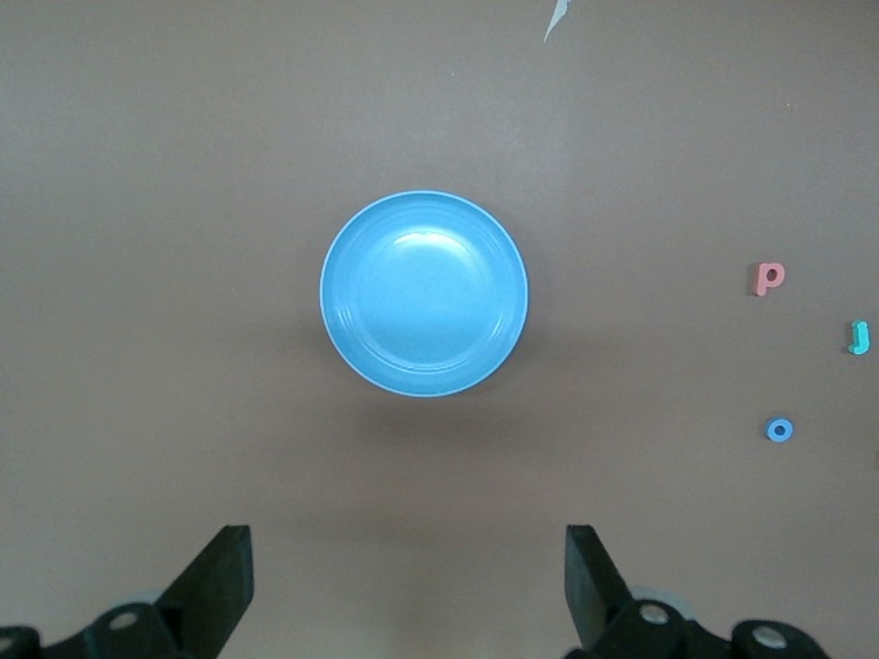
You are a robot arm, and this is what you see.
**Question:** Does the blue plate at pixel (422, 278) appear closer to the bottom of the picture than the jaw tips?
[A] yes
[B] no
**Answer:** [B]

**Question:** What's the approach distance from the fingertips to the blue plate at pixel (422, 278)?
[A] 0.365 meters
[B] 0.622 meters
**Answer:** [A]

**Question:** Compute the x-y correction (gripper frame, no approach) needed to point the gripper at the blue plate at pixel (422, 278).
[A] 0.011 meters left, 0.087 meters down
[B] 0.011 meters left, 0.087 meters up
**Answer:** [B]

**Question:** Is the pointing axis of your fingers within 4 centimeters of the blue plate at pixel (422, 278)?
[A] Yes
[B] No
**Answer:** [B]

